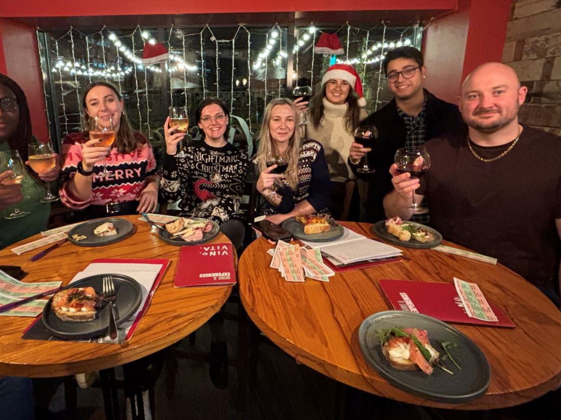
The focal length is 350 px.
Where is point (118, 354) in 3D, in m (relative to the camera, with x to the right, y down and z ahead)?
(-0.42, 0.38, 0.85)

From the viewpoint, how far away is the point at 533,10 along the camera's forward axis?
2.91 meters

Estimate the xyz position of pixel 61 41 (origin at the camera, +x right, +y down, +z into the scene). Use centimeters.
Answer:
(-241, -186, 353)

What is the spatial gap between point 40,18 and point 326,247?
11.4ft

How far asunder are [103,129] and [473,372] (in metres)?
1.67

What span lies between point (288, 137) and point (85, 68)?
109 inches

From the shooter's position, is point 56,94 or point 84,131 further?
point 56,94

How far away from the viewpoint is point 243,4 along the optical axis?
10.4 feet

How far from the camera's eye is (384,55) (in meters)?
4.01

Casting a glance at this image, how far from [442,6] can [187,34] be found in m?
2.51

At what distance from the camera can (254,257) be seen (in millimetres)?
1455

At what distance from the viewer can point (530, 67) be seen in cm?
290

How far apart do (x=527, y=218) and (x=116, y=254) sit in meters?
1.90

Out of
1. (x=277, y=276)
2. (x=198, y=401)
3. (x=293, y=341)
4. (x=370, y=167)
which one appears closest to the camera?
(x=293, y=341)

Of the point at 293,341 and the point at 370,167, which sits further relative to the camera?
the point at 370,167

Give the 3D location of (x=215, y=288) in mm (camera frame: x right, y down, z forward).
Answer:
(-230, 275, 1181)

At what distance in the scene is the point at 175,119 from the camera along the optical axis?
7.03 feet

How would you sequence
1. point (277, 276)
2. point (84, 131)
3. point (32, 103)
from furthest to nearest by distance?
point (32, 103)
point (84, 131)
point (277, 276)

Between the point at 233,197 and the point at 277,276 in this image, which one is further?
the point at 233,197

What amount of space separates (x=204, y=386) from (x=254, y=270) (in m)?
1.16

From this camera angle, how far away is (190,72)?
384 cm

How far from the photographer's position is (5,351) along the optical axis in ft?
2.67

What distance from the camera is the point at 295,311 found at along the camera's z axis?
1.10 m
